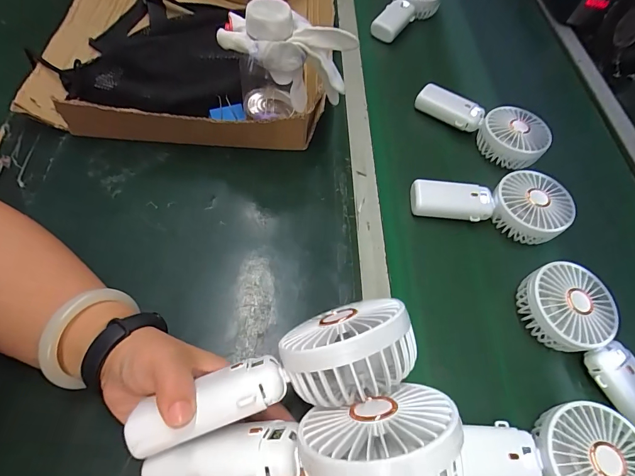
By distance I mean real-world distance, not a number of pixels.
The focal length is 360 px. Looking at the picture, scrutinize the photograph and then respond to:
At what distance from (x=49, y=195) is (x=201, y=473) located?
0.33 metres

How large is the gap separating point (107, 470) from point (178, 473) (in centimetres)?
11.0

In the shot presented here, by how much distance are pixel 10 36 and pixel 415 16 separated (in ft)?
5.31

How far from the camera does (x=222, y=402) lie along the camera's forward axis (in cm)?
21.7

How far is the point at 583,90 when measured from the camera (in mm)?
676

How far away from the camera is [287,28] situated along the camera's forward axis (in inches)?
13.23

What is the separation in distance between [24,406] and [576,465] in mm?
440

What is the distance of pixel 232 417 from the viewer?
8.68 inches

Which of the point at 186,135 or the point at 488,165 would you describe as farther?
the point at 488,165

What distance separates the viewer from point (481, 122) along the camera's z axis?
0.51 meters

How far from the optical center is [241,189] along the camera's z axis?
1.382 ft

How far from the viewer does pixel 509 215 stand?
0.42m

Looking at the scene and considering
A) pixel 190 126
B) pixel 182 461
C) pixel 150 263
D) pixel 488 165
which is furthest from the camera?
pixel 488 165

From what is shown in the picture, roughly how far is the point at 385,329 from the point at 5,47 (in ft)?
6.37

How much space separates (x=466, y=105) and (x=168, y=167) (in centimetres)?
40.6

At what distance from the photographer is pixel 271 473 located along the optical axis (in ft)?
0.66

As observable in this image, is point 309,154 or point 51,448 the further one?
point 309,154

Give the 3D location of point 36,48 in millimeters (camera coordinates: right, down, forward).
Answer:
(-1127, -763, 1462)

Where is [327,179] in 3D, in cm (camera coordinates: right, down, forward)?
(1.2, -6.9, 43.4)

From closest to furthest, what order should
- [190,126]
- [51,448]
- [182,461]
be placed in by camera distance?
[182,461]
[51,448]
[190,126]

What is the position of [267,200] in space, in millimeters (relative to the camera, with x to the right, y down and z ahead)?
(-57, -44, 418)

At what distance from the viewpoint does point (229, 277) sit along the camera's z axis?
14.27 inches

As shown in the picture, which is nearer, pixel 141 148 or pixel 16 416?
pixel 16 416
